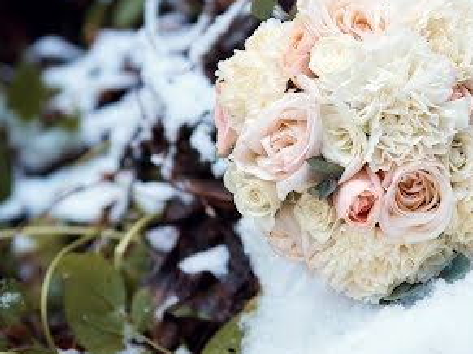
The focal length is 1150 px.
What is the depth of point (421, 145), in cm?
66.5
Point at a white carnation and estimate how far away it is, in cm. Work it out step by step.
Position in the image: (376, 262)
Edges: (309, 263), (452, 255)
Apparent size = √((452 - 309)² + (263 - 255)²) = 143 px
True size ≈ 8.5 cm
Distance = focal length · true size / apparent size = 1150 · 8.5 / 143 = 68.4 cm
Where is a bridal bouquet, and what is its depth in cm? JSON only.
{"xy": [382, 132], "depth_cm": 66.4}
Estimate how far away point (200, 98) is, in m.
0.928
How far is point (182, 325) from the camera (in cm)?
88.0
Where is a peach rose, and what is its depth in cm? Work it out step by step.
Position in the image: (283, 143)
Edges: (267, 179), (303, 91)
Apparent size = √((303 - 267)² + (179 - 91)²) = 95 px
True size ≈ 5.5 cm
Distance = focal length · true size / apparent size = 1150 · 5.5 / 95 = 66.6 cm
